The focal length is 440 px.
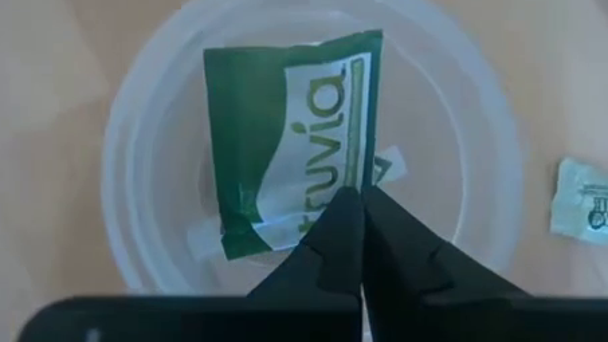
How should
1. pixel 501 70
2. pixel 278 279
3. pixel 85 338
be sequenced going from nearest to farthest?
pixel 85 338 → pixel 278 279 → pixel 501 70

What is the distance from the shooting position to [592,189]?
7.41 inches

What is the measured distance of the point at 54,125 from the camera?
0.14m

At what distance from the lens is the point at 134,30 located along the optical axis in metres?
0.15

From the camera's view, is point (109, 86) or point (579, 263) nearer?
point (109, 86)

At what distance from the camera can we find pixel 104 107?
0.470ft

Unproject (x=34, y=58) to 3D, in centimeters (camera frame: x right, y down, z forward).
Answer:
(-8.8, -3.7, 13.9)

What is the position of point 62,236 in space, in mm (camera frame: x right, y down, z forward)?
(-76, 21, 138)

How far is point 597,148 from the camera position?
7.59 inches

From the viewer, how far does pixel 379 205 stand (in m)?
0.09

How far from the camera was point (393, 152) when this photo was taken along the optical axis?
153 millimetres

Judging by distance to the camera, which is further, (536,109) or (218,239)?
(536,109)

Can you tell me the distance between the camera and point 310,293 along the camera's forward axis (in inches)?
2.25

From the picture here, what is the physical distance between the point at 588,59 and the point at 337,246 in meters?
0.19

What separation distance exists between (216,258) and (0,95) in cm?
8.6

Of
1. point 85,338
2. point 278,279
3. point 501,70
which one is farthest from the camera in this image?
point 501,70

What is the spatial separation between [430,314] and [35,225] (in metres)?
0.13

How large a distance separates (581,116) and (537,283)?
0.254 ft

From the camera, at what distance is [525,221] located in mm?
181

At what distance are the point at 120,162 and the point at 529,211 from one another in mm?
161

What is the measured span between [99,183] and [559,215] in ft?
0.59

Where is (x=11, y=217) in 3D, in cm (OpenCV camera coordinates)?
(-9.0, 1.4, 13.5)

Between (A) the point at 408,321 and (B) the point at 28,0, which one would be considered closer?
(A) the point at 408,321
